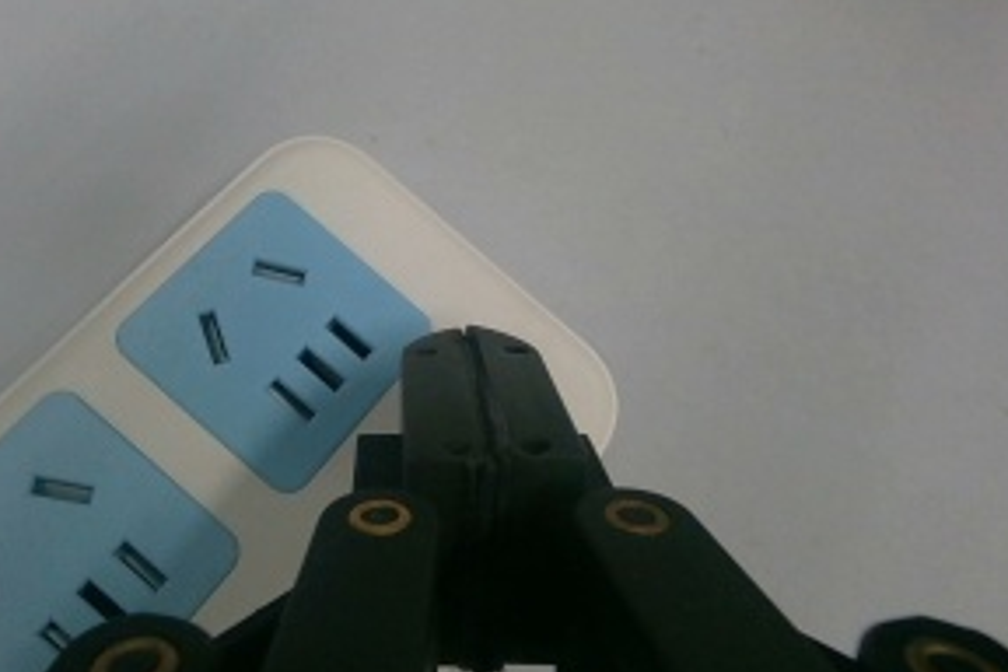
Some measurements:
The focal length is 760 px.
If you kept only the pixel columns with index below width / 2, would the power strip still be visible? Yes
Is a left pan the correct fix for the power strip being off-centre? Yes
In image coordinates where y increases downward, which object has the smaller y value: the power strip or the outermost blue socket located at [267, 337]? The outermost blue socket
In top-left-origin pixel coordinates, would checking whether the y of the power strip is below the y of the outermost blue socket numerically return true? No
